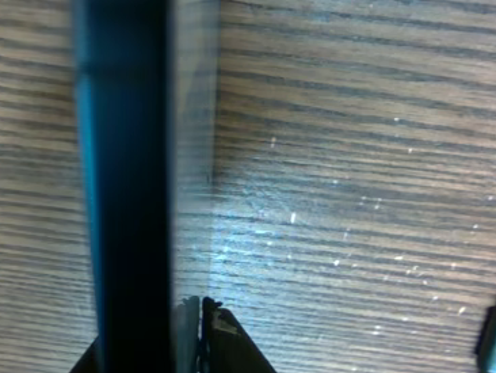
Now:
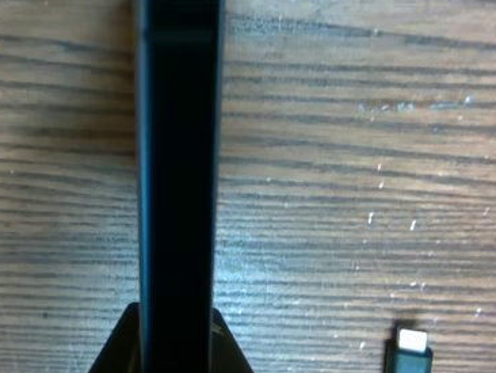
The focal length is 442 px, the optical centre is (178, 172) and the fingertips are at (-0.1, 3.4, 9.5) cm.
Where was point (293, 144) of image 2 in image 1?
[432, 80]
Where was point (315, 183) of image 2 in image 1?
[448, 128]
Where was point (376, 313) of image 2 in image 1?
[484, 278]
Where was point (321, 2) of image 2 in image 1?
out of view
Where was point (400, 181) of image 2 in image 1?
out of view
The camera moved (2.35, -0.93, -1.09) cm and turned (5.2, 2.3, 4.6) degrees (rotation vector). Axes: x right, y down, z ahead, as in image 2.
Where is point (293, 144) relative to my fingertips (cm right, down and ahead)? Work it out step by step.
Match in image 1: (432, 80)
Lens distortion: small
With the camera's turn undone = (432, 80) rotated by (-5.2, -2.3, -4.6) degrees = (399, 104)
Parallax in x = 399 - 293 = 106 px
Pixels from centre = 399 - 178 = 221 px
Depth = (focal length · move right - pixels from centre · move ahead) / parallax = (442 · 2.35 - 221 · (-1.09)) / 106 = (1038.7 - (-240.89)) / 106 = 1279.59 / 106 = 12.1 cm
Right of the camera = (x - centre x) · depth / focal length = (293 - 178) · 12.1 / 442 = 3.1 cm
Down from the camera = (y - centre y) · depth / focal length = (144 - 172) · 12.1 / 442 = -0.8 cm
From the fingertips = (right, down, depth) - fingertips = (3.1, -0.8, 12.1) - (-0.1, 3.4, 9.5) = (3.2, -4.2, 2.6) cm
Between the fingers? no
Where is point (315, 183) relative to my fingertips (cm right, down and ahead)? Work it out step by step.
Match in image 1: (448, 128)
Lens distortion: small
With the camera's turn undone = (448, 128) rotated by (-5.2, -2.3, -4.6) degrees = (420, 149)
Parallax in x = 420 - 315 = 105 px
Pixels from centre = 420 - 178 = 242 px
Depth = (focal length · move right - pixels from centre · move ahead) / parallax = (442 · 2.35 - 242 · (-1.09)) / 105 = (1038.7 - (-263.78)) / 105 = 1302.48 / 105 = 12.4 cm
Right of the camera = (x - centre x) · depth / focal length = (315 - 178) · 12.4 / 442 = 3.8 cm
Down from the camera = (y - centre y) · depth / focal length = (183 - 172) · 12.4 / 442 = 0.3 cm
From the fingertips = (right, down, depth) - fingertips = (3.8, 0.3, 12.4) - (-0.1, 3.4, 9.5) = (3.9, -3.1, 2.9) cm
Between the fingers? no
